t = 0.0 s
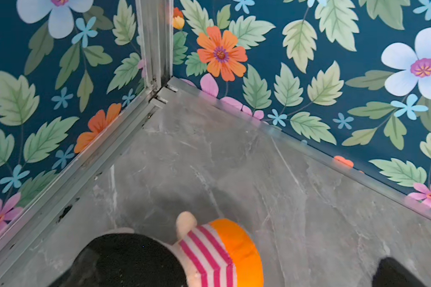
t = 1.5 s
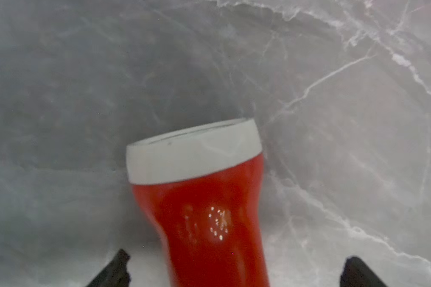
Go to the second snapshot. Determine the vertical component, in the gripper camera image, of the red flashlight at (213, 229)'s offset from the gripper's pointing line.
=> 1.1 cm up.
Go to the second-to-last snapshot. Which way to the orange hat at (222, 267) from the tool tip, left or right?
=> Left.
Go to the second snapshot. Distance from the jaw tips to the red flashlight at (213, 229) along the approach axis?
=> About 0.7 cm.
